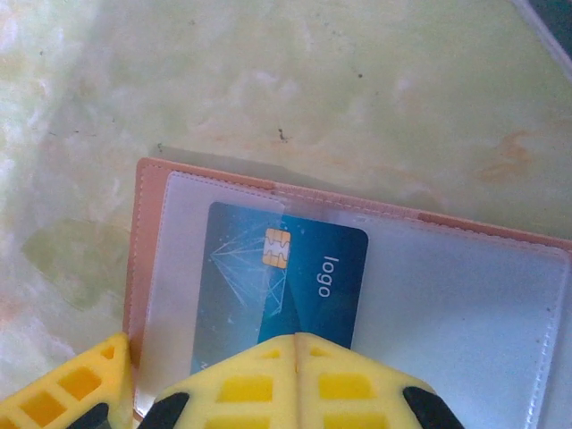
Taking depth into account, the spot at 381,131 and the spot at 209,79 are 0.066 meters apart.
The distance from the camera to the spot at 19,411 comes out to 0.095 meters.
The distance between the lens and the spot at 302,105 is 0.112 meters.
